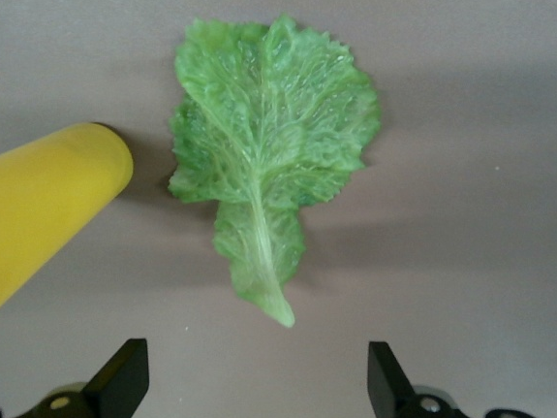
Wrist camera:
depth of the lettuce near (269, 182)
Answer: About 21.9 centimeters.
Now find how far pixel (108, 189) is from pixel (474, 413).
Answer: Straight line: 33.6 centimeters.
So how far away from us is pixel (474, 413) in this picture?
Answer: Somewhere near 31.1 centimeters.
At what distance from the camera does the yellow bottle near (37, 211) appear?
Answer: Maybe 15.0 centimeters.
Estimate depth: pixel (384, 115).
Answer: Close to 21.6 centimeters.
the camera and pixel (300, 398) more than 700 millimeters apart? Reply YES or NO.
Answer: NO.
